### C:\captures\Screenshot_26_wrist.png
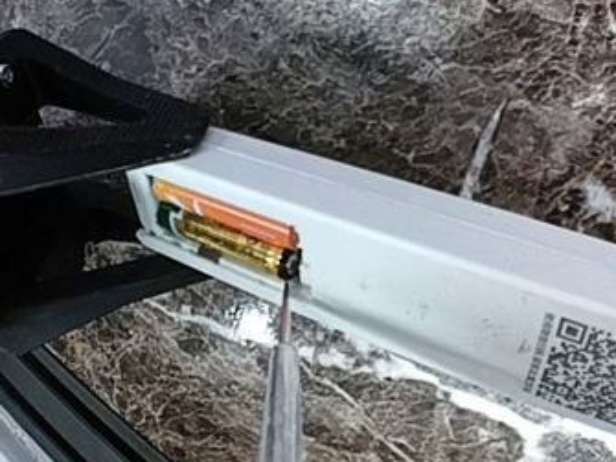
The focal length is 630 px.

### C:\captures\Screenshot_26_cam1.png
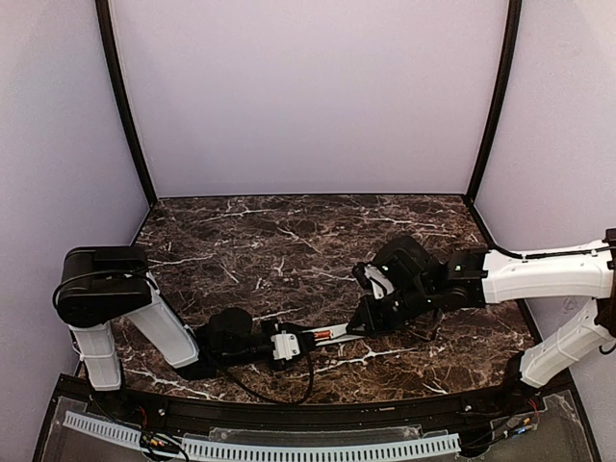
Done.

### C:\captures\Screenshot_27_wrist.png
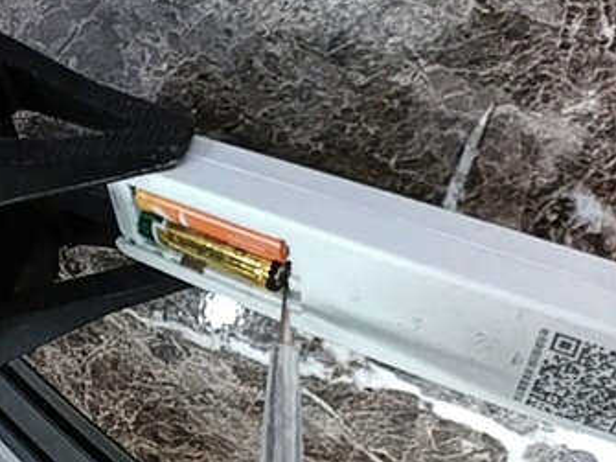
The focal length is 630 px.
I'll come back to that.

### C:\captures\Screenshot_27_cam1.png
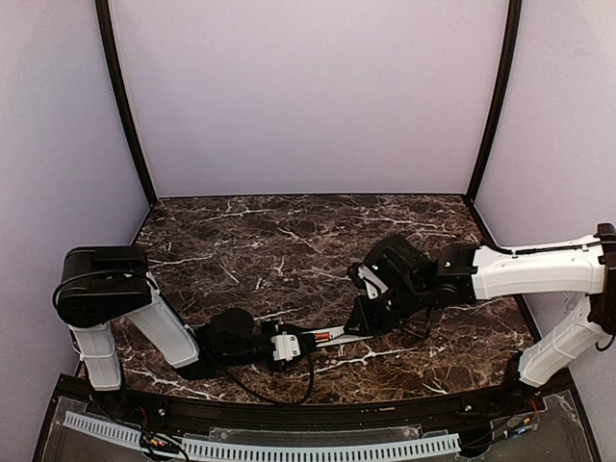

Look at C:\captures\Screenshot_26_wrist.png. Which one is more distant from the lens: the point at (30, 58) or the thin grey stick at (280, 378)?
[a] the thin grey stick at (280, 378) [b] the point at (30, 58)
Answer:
b
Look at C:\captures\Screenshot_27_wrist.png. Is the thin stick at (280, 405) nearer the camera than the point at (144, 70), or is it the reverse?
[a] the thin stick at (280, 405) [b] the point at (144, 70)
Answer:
a
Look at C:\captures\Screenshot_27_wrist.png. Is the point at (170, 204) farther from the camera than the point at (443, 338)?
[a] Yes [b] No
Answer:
a
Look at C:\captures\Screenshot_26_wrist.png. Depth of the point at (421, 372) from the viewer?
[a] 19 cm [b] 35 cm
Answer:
a
